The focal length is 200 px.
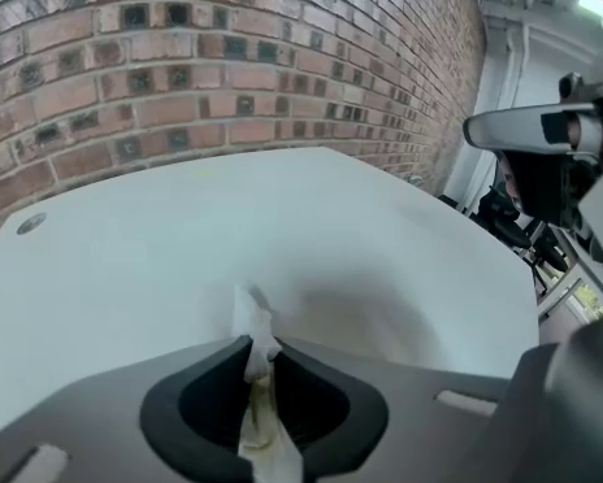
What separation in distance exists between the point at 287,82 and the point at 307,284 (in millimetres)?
477

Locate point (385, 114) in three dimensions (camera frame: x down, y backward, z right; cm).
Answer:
(-51.1, -72.5, 36.4)

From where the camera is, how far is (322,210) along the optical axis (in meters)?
0.270

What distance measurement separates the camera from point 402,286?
0.192m

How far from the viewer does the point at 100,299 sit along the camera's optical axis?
103 mm

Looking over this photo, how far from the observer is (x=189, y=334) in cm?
11.1

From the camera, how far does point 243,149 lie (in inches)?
16.80

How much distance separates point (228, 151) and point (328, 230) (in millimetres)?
321

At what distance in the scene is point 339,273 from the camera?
0.187 m

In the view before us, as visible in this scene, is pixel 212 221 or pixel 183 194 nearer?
pixel 212 221

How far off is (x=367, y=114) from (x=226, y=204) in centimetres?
67.6

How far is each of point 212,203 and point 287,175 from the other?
0.157m

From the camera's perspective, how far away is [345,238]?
232 millimetres

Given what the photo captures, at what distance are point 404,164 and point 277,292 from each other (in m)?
1.267

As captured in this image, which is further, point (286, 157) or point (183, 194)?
point (286, 157)

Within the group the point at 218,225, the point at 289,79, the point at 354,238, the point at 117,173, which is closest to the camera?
the point at 218,225

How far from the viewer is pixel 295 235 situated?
217 millimetres

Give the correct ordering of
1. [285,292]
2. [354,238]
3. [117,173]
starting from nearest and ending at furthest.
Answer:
[285,292] < [354,238] < [117,173]

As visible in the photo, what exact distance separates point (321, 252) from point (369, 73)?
69.9 centimetres

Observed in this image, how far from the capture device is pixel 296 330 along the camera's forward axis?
13.5cm

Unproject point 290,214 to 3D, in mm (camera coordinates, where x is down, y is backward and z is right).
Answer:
(-34, -247, -13)

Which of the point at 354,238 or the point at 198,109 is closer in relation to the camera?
the point at 354,238

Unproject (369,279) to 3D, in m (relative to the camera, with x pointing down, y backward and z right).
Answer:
(0.037, -0.189, 0.066)
